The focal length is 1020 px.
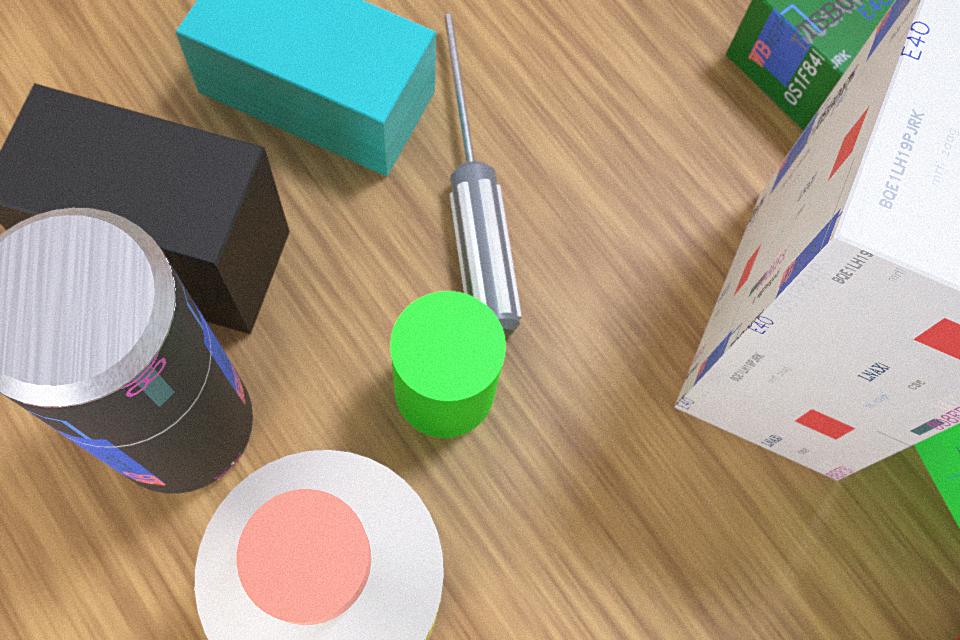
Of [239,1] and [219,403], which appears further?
[239,1]

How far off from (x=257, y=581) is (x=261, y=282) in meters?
0.17

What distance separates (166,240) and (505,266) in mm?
126

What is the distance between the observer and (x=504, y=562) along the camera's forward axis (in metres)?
0.37

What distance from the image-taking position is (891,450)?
33.5cm

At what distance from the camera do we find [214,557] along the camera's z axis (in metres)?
0.26

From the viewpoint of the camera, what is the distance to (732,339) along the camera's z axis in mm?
321

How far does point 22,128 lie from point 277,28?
0.10 m

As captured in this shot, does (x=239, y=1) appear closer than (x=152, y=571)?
No

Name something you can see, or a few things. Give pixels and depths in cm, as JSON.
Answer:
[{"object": "bottle", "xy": [320, 555], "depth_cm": 23.3}, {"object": "can", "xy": [117, 351], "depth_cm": 24.8}]

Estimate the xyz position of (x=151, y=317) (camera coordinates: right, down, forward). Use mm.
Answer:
(-81, -1, 252)

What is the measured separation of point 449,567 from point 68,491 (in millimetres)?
140

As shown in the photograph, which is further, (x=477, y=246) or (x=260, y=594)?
(x=477, y=246)

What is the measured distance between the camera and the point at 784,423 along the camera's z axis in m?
0.35

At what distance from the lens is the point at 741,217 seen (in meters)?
0.42

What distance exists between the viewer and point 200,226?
329 millimetres

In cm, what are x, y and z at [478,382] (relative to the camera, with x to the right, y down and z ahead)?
(0.0, 2.0, 33.2)

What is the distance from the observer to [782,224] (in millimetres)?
325
